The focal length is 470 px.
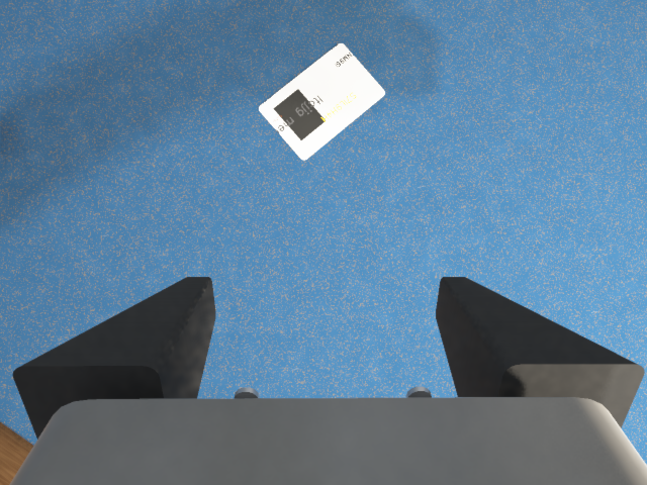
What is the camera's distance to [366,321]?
0.349 metres

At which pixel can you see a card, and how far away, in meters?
(321, 101), 0.363 meters

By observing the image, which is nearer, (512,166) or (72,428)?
(72,428)

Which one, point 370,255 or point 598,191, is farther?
point 598,191

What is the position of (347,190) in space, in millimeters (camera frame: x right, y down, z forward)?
(18, -40, 358)

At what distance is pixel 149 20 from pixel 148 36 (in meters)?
0.013

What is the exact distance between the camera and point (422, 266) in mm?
357

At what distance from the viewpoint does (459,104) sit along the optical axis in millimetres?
374

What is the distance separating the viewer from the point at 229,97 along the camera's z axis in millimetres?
357

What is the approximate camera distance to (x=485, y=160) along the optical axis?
0.371 m

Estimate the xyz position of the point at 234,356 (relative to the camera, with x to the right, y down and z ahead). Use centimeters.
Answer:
(-6.4, 8.1, 33.7)

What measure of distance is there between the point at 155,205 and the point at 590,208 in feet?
1.105

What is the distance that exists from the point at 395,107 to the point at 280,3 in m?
0.122

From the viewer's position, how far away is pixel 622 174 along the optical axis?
0.381 m

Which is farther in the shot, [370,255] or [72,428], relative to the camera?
[370,255]

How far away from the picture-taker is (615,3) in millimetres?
397

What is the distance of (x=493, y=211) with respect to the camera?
367 millimetres

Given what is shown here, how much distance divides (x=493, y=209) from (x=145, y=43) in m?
0.295
